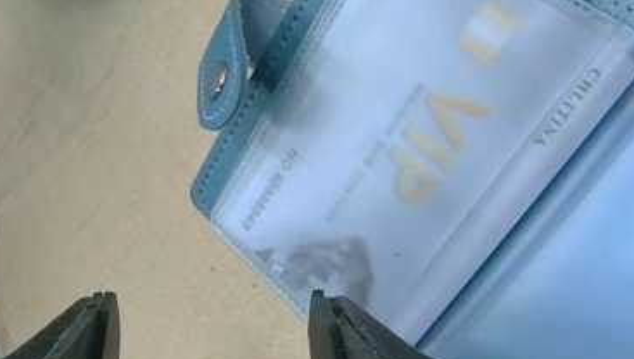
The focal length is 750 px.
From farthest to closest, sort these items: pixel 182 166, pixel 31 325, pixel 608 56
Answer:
pixel 31 325 > pixel 182 166 > pixel 608 56

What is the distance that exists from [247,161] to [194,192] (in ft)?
0.087

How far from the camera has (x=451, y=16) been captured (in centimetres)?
16.0

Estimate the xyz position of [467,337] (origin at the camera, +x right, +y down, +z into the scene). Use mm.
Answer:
(30, 32, 158)

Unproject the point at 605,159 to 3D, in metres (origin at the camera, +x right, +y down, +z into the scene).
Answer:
(0.052, -0.004, 0.143)

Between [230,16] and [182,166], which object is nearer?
[230,16]

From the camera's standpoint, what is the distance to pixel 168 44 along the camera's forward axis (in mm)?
264

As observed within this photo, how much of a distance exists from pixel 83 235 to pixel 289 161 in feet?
0.463

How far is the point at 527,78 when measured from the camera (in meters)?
0.152

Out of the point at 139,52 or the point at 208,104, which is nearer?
the point at 208,104

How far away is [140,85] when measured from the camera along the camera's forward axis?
27.4cm

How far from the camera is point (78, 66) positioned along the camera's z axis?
12.18 inches

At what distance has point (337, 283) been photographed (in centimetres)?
17.8

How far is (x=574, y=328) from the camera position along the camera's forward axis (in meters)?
0.145

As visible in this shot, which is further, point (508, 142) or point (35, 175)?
point (35, 175)

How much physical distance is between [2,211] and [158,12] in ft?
0.460

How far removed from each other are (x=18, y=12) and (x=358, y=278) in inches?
10.45

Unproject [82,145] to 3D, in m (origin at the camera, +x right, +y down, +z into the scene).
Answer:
(-0.096, -0.014, 0.298)

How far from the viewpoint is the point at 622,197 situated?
5.54 inches

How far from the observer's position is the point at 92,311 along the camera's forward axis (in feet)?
0.407

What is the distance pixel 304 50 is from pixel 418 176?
40 millimetres

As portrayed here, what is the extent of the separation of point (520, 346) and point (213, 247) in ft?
0.362

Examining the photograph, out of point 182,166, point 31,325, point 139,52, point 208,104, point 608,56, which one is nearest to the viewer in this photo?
point 608,56
